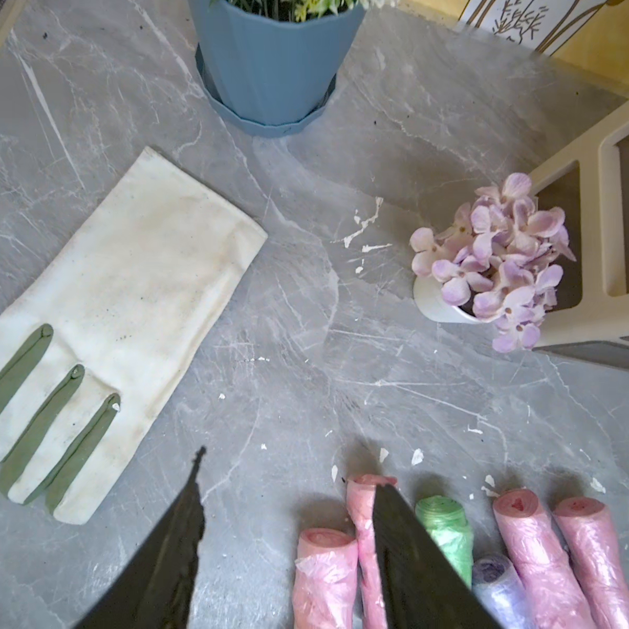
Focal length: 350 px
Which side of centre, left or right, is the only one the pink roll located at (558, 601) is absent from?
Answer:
left
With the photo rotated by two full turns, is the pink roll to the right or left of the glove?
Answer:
right
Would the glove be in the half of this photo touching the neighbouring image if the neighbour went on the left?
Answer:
yes
